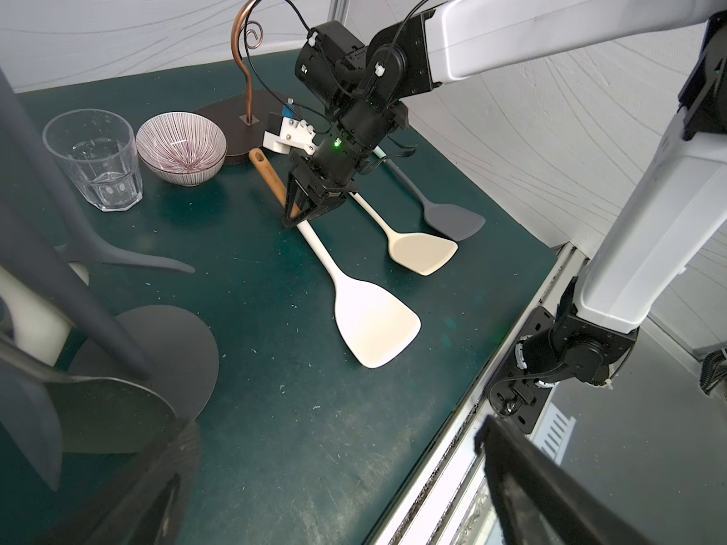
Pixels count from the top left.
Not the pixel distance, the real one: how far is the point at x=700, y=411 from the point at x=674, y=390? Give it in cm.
4.3 cm
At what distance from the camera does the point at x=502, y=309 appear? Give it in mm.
508 mm
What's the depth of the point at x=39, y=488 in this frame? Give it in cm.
24.0 cm
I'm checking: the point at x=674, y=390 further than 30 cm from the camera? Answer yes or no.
Yes
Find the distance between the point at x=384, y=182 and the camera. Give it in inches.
22.3 in
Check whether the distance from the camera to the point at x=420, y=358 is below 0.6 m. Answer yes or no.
Yes
